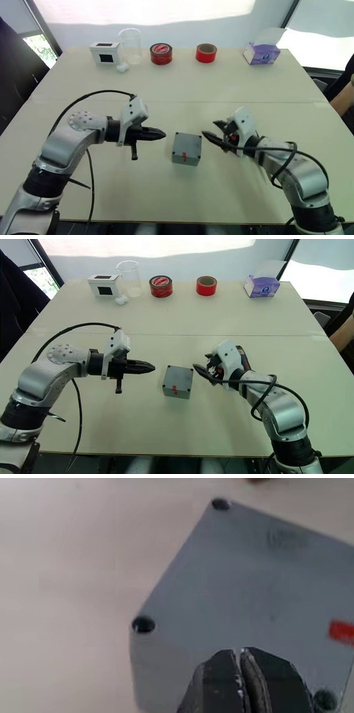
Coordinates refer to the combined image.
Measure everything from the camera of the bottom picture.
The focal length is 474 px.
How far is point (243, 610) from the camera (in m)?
0.150
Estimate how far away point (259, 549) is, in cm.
16.4
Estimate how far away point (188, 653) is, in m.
0.142
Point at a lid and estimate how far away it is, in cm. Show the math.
Position in the image: (271, 586)
Endpoints: (150, 594), (353, 662)
Size in the image = sqrt((353 - 150)**2 + (662 - 594)**2) = 214 px
Actual size ~ 6.6 cm
Distance from the camera = focal length * actual size / size in the image = 474 * 6.6 / 214 = 14.6 cm
